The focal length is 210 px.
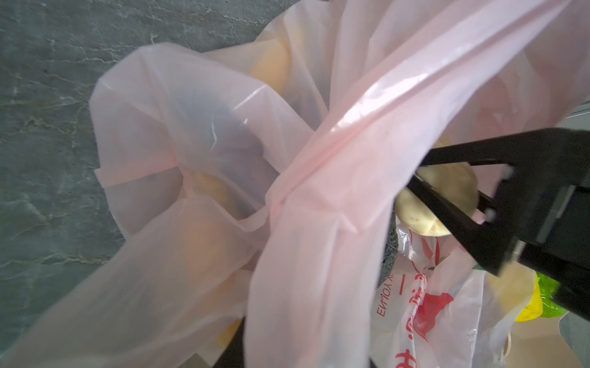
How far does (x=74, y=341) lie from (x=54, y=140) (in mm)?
96

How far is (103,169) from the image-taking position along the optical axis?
0.117 metres

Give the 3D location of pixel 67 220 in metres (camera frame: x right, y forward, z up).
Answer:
(-0.119, 0.108, -0.022)

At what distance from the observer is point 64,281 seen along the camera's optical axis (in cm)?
10.4

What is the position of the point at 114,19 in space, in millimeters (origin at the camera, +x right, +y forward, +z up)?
(-114, 129, 92)

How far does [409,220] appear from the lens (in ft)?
0.510

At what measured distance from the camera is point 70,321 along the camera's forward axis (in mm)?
103

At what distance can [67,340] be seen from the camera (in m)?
0.101

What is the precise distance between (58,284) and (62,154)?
0.204 feet

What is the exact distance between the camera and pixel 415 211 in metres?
0.149

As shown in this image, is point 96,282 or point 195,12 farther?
point 195,12

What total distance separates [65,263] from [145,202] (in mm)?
43

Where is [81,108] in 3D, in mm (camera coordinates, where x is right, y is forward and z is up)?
(-121, 116, 35)

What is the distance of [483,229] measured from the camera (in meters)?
0.104

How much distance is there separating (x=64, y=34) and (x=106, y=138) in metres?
0.059

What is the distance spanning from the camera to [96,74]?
12.1 cm

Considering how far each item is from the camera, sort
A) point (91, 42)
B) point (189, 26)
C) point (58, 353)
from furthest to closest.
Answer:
point (189, 26) → point (91, 42) → point (58, 353)

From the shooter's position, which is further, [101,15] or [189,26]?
[189,26]

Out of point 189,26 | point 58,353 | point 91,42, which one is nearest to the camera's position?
point 58,353

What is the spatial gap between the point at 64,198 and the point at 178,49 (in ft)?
0.349

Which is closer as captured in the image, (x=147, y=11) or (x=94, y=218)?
(x=94, y=218)

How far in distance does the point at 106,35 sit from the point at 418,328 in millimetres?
275

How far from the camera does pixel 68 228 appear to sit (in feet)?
0.352
